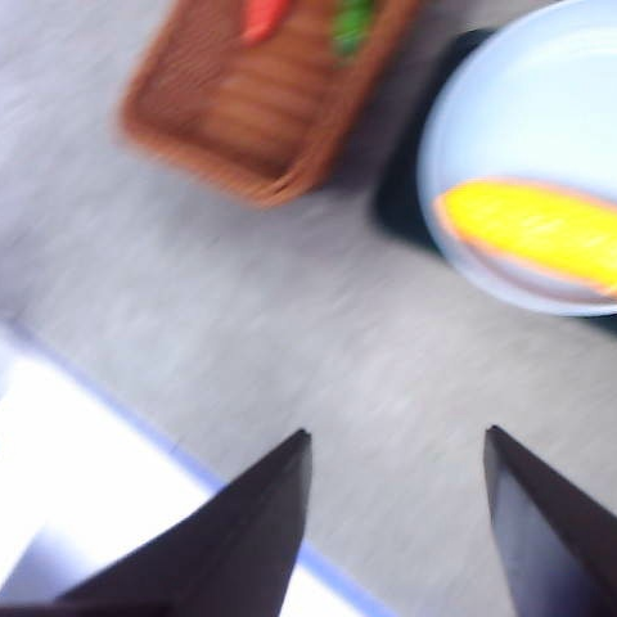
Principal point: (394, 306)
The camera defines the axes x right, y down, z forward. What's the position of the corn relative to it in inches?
(3.9, -1.4, 12.1)
